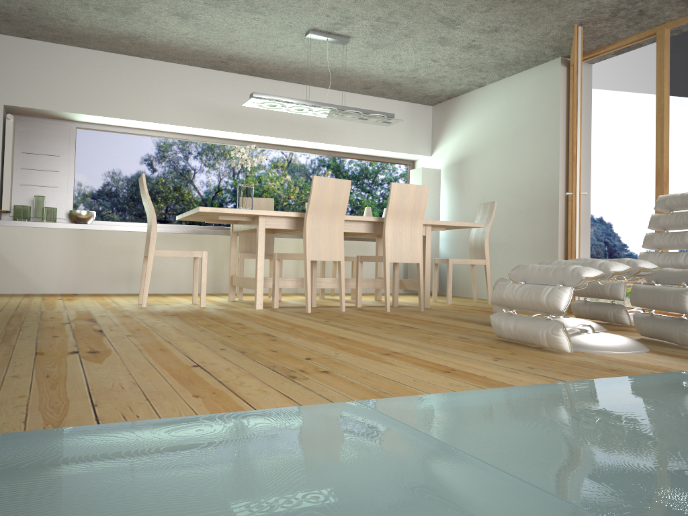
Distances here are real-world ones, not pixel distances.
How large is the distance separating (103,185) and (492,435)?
5925mm

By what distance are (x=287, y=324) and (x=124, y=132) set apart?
3.95 metres

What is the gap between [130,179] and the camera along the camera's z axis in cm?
653

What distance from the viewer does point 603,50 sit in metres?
5.56

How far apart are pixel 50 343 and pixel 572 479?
2.25 meters

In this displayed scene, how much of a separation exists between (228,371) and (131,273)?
445 cm

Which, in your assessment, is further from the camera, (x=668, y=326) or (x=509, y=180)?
(x=509, y=180)

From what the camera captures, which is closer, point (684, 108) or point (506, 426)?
point (506, 426)

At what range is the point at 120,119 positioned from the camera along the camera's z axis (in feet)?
20.1

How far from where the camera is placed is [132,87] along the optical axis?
6146 millimetres

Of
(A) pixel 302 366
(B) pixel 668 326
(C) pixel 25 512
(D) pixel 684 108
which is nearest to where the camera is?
(C) pixel 25 512

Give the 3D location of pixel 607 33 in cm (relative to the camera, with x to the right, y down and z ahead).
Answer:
(232, -182, 525)

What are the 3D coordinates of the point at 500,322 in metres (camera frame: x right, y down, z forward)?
(0.79, 0.41, 3.00)

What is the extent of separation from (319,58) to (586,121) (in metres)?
2.78

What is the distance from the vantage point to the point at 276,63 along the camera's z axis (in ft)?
20.6

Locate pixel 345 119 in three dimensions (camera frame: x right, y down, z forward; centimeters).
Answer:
(1, -115, 564)

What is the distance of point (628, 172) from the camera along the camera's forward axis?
20293 mm

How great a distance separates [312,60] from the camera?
6.14 meters

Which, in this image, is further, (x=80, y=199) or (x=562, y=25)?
(x=80, y=199)

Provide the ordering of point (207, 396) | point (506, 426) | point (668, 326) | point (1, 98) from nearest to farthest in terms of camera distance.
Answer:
1. point (506, 426)
2. point (207, 396)
3. point (668, 326)
4. point (1, 98)

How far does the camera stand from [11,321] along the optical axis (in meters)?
3.37

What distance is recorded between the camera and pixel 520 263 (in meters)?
6.25

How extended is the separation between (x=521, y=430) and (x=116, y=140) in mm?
6036
